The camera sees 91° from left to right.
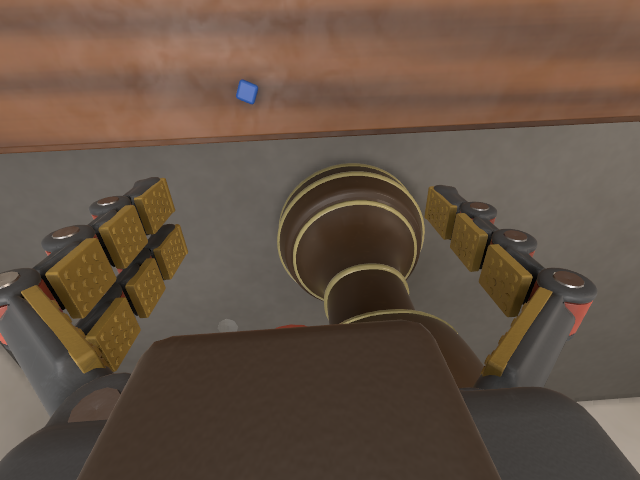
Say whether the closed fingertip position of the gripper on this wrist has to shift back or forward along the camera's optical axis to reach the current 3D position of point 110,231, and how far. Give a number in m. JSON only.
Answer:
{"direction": "back", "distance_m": 0.057}

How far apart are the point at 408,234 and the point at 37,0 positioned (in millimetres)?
955

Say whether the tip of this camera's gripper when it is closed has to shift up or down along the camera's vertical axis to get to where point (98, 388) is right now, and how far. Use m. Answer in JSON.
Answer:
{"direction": "down", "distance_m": 0.043}

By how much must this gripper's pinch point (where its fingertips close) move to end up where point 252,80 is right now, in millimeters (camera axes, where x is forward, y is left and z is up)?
(126, 55, 133)

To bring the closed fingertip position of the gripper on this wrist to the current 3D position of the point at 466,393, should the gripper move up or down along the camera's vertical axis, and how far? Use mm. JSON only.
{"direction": "down", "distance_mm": 42}

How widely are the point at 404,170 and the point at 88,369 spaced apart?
1175 mm

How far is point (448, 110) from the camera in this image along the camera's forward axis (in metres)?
0.318

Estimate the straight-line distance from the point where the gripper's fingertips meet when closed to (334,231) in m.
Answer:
0.797

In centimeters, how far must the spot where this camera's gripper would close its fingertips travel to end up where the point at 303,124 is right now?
18.0

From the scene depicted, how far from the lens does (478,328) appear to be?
5.305ft

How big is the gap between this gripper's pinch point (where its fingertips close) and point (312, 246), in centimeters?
83.6

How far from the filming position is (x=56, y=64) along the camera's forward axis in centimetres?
27.9

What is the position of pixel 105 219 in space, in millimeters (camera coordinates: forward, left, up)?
(115, 79, 8)

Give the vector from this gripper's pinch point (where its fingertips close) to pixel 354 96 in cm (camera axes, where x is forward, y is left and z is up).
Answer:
(13.8, -4.3, 12.4)

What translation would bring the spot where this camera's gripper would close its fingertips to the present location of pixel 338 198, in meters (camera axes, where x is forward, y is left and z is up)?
(0.807, -0.067, 0.113)

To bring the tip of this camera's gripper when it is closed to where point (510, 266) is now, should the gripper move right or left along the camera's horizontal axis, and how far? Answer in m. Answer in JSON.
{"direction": "right", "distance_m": 0.072}

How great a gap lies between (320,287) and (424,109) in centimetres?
77.5

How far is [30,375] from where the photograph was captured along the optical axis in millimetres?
66

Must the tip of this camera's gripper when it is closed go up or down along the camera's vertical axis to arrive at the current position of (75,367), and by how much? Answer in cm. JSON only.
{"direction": "down", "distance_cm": 4.3}

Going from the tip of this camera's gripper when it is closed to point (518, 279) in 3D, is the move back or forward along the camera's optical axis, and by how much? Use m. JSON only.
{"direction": "back", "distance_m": 0.068}
